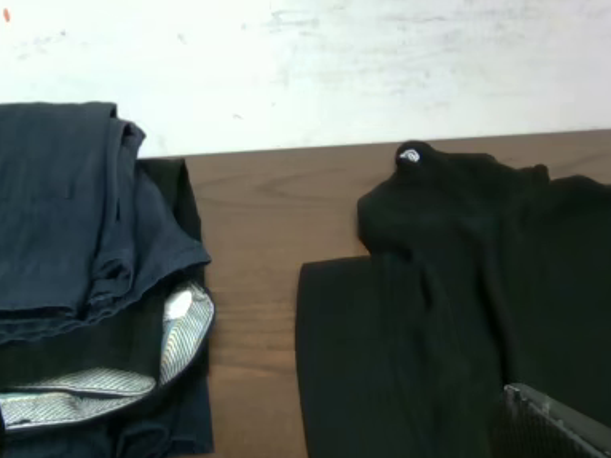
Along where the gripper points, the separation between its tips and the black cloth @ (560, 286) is 9.6in.
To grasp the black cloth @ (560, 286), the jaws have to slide right.
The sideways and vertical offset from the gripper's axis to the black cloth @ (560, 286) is 8.8in to the right and 5.0in down.
